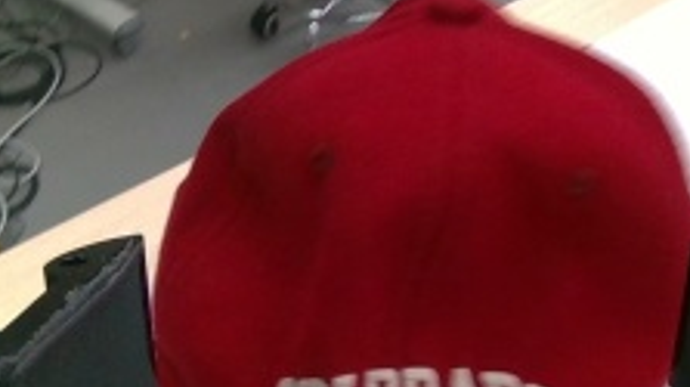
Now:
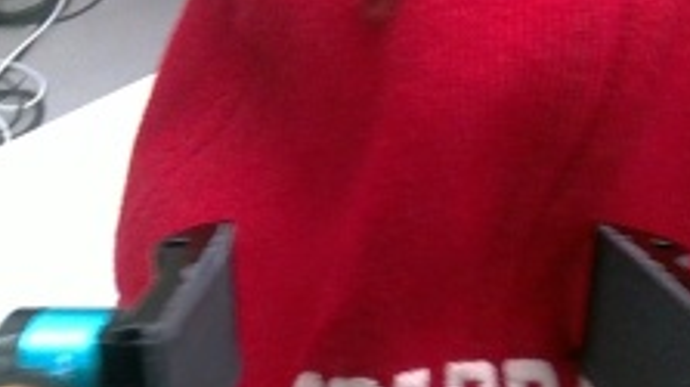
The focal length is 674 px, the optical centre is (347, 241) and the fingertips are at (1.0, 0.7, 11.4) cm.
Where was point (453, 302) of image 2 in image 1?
[368, 334]
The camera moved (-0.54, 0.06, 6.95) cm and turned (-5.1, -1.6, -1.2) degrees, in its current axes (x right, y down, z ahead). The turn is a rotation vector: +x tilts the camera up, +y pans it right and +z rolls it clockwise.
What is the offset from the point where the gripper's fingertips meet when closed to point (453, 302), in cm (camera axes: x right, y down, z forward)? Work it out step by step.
Match in image 1: (368, 334)
Lens distortion: small
Without the rotation = (368, 334) rotated by (5.1, 1.6, 1.2) degrees = (385, 274)
Shift in x = 385 - 453 = -68 px
Pixels from centre = 385 - 347 = 38 px
Depth = (focal length · move right - pixels from centre · move ahead) / shift = (674 · (-0.54) - 38 · 6.95) / (-68) = (-363.96 - 264.1) / (-68) = -628.06 / (-68) = 9.2 cm
Right of the camera = (x - centre x) · depth / focal length = (453 - 347) · 9.2 / 674 = 1.4 cm
Down from the camera = (y - centre y) · depth / focal length = (302 - 241) · 9.2 / 674 = 0.8 cm
From the fingertips = (right, down, depth) - fingertips = (1.4, 0.8, 9.2) - (1.0, 0.7, 11.4) = (0.4, 0.1, -2.2) cm
Between the fingers? yes
